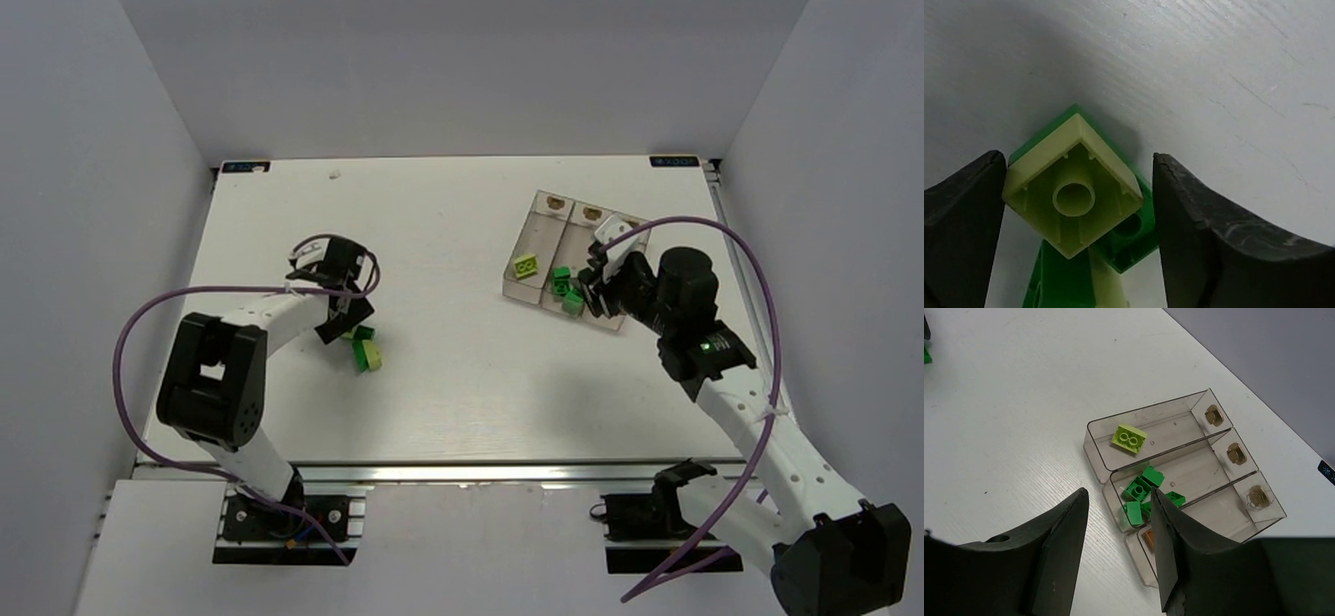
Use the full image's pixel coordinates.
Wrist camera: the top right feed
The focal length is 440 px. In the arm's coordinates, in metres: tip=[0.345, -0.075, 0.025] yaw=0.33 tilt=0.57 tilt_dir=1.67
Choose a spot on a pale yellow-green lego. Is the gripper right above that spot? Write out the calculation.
Pale yellow-green lego: pixel (1074, 196)
Going straight down, the gripper lands at: (1077, 163)
Gap right in the image ≈ -0.002 m
Gap up in the image ≈ -0.007 m
Image right, in the arm's axes = (cos(yaw), sin(yaw)) = (cos(0.33), sin(0.33)) = (0.946, 0.324)
Image up, in the arm's axes = (-sin(yaw), cos(yaw)) = (-0.324, 0.946)
Move = gap right × image right + gap up × image up = -0.002 × (0.946, 0.324) + (-0.007) × (-0.324, 0.946) = (0.000, -0.007) m
Goal = tip + move = (0.345, -0.075) + (0.000, -0.007) = (0.345, -0.082) m
Distance to move = √(0.000² + (-0.007)²) = 0.007 m
Lined up (within 0.02 m)? 0.007 < 0.02, so yes
